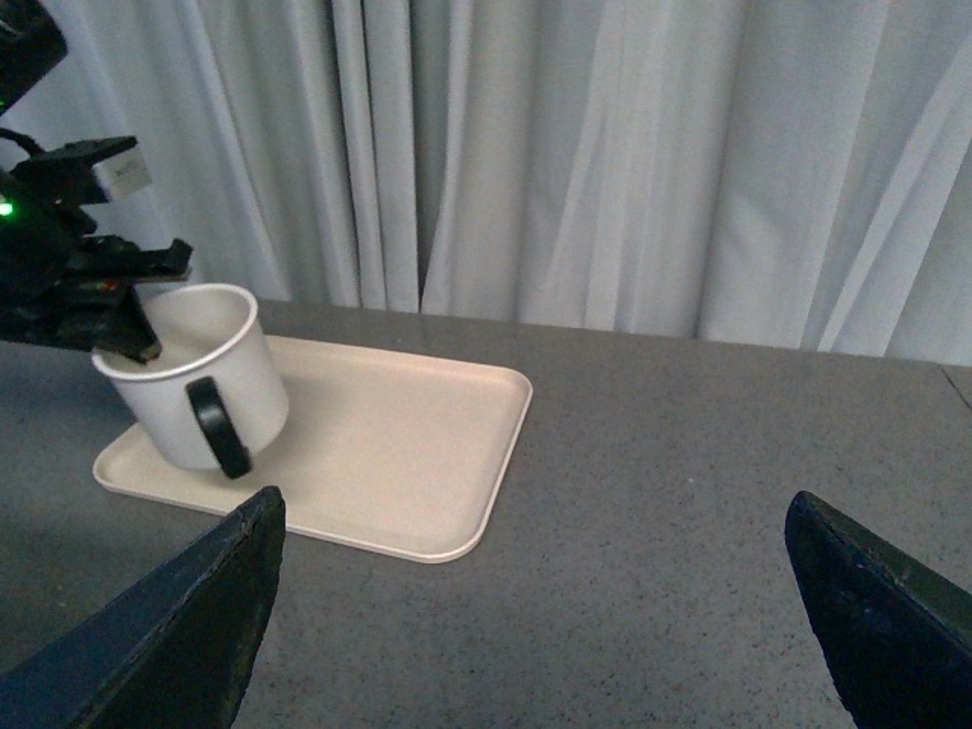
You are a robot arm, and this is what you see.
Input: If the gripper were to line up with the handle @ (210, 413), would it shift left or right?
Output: left
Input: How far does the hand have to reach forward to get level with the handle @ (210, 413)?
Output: 20.8 cm
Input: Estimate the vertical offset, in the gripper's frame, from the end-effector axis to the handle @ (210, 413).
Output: down 12.2 cm
